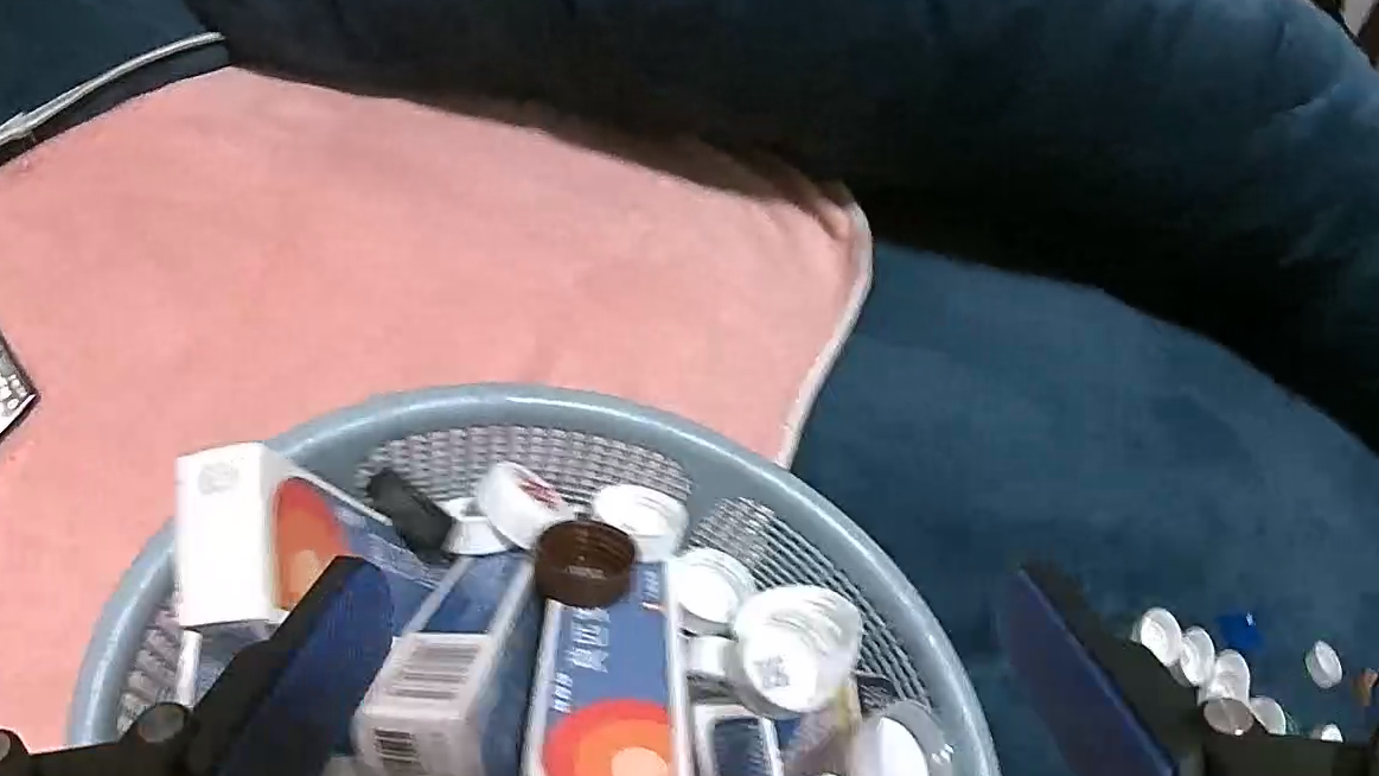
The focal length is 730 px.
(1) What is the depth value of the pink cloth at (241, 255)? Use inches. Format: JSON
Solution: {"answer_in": 12.6}
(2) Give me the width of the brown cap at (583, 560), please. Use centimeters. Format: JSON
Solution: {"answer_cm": 2.8}
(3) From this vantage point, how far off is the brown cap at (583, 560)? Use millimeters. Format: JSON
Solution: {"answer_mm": 201}
